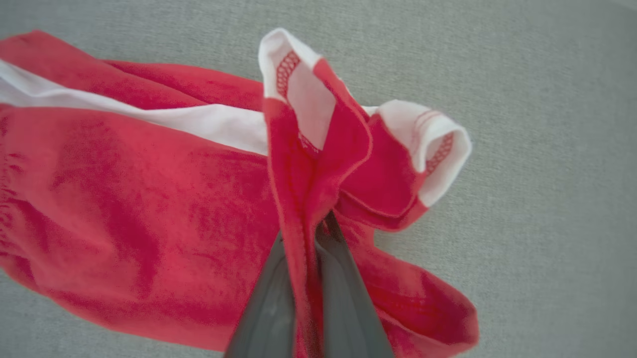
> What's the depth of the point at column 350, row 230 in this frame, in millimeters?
142 millimeters
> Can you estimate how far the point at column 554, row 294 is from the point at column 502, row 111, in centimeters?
14.4 centimeters
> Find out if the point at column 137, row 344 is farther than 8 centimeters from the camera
yes
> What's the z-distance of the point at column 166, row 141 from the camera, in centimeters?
14.6 centimeters
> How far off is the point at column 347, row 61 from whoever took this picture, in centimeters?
16.0 centimeters
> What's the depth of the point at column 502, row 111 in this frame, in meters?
0.168 meters
